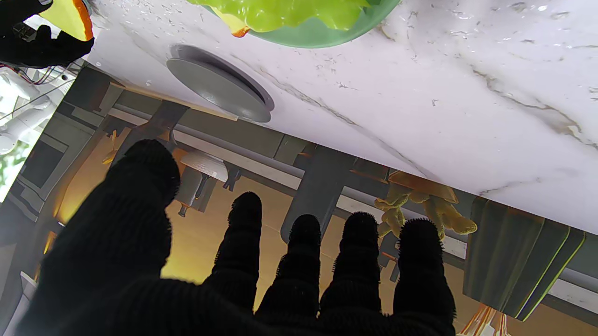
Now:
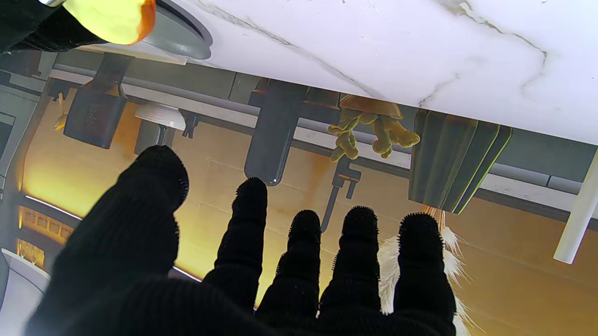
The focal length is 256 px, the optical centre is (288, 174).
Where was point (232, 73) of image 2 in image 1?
[281, 134]
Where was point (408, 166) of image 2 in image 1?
[463, 256]
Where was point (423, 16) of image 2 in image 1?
[519, 128]
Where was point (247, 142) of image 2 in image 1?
[288, 203]
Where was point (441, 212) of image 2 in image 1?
[502, 315]
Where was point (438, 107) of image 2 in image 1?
[502, 199]
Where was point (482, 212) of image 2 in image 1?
[552, 323]
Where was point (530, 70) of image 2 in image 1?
out of view
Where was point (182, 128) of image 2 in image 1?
[224, 179]
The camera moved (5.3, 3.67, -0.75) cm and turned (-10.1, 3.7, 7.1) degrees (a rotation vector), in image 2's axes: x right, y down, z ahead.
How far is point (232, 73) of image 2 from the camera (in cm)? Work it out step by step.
In image 1: (281, 134)
Lens distortion: small
With the camera's turn undone = (281, 134) rotated by (10.1, -3.7, -7.1) degrees = (256, 88)
Disparity in x = 256 − 232 = 24 px
Pixels from centre = 256 − 288 = -32 px
Depth = (focal length × move right − pixels from centre × move ahead) / disparity = (256 × 5.3 − (-32) × (-0.75)) / 24 = (1356.8 − 24) / 24 = 1332.8 / 24 = 55.5 cm
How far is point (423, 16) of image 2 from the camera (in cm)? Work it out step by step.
In image 1: (519, 128)
Lens distortion: small
With the camera's turn undone = (519, 128) rotated by (10.1, -3.7, -7.1) degrees = (493, 55)
Disparity in x = 493 − 423 = 70 px
Pixels from centre = 493 − 288 = 205 px
Depth = (focal length × move right − pixels from centre × move ahead) / disparity = (256 × 5.3 − 205 × (-0.75)) / 70 = (1356.8 − (-153.75)) / 70 = 1510.55 / 70 = 21.6 cm
